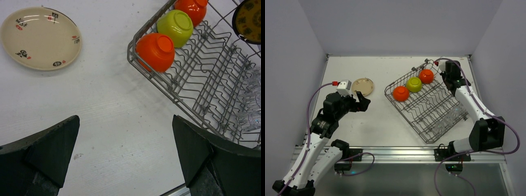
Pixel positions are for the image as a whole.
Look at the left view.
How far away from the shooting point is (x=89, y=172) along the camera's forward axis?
32.4 centimetres

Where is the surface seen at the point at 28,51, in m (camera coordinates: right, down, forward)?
(-0.219, -0.100, 0.327)

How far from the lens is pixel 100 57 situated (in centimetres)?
39.2

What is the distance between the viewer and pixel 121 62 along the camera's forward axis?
41.1 cm

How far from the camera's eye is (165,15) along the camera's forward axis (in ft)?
1.48

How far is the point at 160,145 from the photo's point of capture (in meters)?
0.40

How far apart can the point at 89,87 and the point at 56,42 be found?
0.12 meters

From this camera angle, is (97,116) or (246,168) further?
(97,116)

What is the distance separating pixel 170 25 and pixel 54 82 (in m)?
0.33

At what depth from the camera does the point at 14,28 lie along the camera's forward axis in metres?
0.32

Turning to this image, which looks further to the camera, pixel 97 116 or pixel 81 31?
pixel 81 31

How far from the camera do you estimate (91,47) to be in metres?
0.39

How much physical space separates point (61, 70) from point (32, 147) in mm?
307

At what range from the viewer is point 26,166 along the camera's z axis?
7.4 cm

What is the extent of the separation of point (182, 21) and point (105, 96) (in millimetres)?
300

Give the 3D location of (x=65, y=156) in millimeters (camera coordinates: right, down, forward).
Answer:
(-51, 43, 118)

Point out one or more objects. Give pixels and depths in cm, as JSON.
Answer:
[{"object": "rack", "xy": [179, 87], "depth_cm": 45.8}]

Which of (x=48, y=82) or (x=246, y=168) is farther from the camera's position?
(x=48, y=82)
